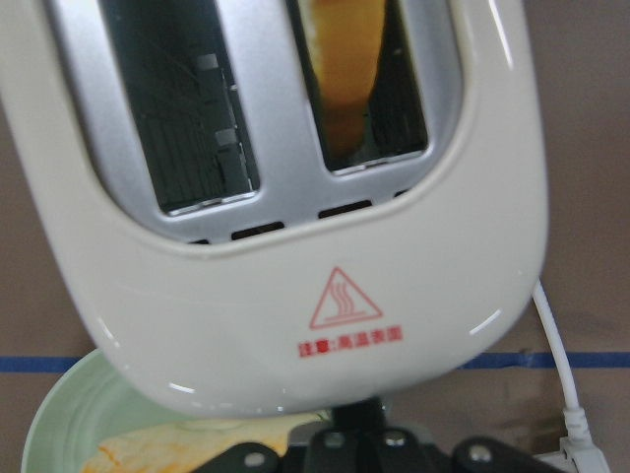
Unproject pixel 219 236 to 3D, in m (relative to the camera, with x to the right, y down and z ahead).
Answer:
(-0.025, 0.001, 0.113)

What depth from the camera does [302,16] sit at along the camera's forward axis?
0.100 m

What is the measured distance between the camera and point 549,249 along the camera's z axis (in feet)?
0.878

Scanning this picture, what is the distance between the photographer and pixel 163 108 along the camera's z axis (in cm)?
13.3

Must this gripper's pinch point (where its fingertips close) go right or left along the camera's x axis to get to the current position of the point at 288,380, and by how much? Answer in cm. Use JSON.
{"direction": "left", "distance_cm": 1.9}

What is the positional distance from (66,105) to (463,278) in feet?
0.335

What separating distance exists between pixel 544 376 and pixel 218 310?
241 millimetres

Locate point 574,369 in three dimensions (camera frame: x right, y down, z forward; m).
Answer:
(0.154, 0.082, 0.276)

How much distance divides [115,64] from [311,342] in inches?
3.20

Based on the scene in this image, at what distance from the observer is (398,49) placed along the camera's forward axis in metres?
0.112

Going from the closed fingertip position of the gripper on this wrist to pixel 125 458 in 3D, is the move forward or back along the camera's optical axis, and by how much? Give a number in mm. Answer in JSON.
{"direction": "forward", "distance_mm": 83}

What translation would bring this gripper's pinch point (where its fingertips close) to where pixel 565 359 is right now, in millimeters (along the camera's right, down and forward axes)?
(135, 15, 111)

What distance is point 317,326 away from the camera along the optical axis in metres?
0.110

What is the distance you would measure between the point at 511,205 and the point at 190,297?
80mm

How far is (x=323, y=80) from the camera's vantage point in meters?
0.106

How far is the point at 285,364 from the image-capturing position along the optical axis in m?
0.111

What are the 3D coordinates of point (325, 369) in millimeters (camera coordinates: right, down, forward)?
(1, 33, 111)

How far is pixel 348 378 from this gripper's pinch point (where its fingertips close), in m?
0.053

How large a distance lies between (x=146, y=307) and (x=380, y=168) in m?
0.066

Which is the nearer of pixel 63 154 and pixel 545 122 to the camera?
pixel 63 154

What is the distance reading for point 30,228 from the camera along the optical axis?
10.39 inches

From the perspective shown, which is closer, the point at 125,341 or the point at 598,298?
the point at 125,341

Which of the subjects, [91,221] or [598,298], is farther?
[598,298]

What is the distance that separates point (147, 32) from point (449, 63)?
88mm

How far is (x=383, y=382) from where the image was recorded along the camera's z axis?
0.374ft
